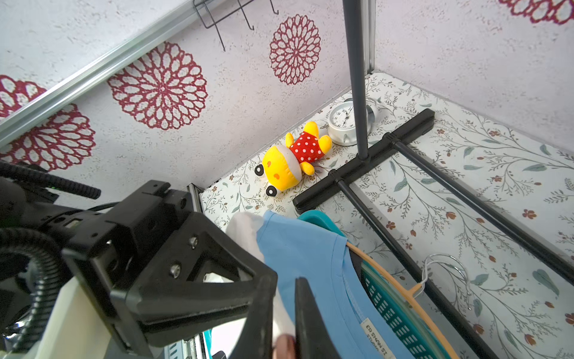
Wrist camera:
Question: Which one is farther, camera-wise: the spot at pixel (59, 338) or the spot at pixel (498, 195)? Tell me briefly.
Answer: I'd go with the spot at pixel (498, 195).

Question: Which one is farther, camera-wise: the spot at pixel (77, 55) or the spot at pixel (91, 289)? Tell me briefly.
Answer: The spot at pixel (77, 55), I'd say.

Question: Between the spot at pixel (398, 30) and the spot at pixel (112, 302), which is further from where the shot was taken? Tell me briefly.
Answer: The spot at pixel (398, 30), by depth.

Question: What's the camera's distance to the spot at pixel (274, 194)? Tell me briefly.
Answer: Its depth is about 51.7 cm.

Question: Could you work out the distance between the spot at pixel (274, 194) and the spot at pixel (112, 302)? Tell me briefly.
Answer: Looks like 41.8 cm.

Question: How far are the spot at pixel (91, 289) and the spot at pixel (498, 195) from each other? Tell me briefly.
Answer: I'd say 56.4 cm.

